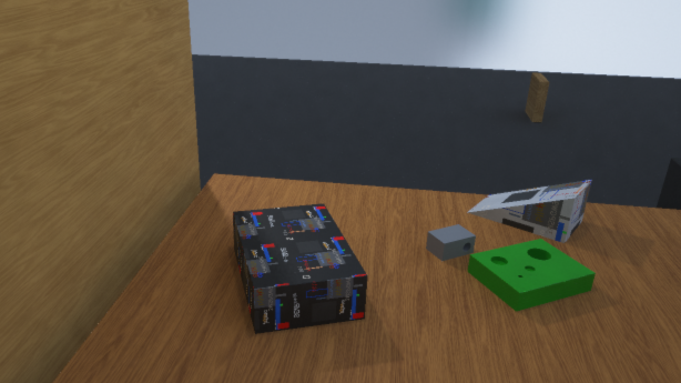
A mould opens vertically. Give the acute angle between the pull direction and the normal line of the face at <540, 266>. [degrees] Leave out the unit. 1
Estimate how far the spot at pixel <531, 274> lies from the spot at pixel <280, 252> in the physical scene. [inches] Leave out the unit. 14
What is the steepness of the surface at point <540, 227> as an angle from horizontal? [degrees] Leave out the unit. 90
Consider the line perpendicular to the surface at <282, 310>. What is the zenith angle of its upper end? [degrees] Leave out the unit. 90
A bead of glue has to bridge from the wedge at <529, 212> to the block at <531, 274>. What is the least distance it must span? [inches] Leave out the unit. 3
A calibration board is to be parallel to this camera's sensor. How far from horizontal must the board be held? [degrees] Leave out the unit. 65
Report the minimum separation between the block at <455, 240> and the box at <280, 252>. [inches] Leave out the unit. 6
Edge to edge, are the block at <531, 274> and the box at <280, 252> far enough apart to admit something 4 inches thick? Yes.
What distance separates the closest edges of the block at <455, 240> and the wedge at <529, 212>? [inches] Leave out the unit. 4
